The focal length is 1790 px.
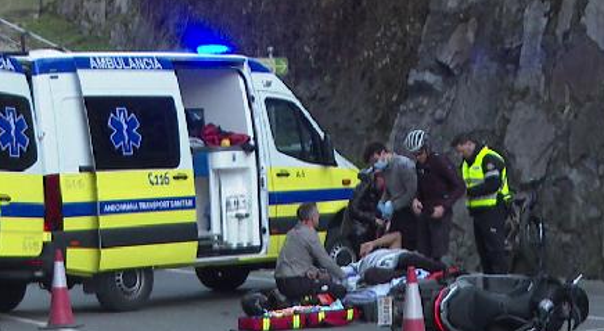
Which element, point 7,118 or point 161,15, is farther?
point 161,15

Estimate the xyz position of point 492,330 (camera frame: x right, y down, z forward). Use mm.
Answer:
(1619, 1402, 15144)

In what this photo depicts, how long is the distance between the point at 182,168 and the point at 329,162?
222 centimetres

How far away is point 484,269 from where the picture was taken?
19.8 metres

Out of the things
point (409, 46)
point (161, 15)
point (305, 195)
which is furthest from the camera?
point (161, 15)

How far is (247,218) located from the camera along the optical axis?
19341 mm

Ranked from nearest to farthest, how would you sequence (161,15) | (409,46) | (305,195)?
(305,195) → (409,46) → (161,15)

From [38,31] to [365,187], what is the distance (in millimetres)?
20898

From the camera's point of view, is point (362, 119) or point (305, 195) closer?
point (305, 195)

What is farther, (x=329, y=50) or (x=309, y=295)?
(x=329, y=50)

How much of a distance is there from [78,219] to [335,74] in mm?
10431

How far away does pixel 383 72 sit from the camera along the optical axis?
26613 mm

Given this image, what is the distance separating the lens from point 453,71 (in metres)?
24.2

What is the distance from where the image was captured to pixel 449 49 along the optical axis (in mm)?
24383

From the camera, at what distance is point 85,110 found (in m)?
18.2

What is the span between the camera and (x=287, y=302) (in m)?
16.7

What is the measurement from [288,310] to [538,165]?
7.00m

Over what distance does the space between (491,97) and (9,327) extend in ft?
27.7

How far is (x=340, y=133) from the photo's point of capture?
2721cm

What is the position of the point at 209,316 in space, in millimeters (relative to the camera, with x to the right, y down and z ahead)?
(-911, 1495, 17733)

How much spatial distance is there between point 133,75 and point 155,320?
2.76m

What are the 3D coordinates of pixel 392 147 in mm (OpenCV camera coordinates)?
(1292, -256, 25454)

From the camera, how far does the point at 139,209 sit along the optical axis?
18.4 m
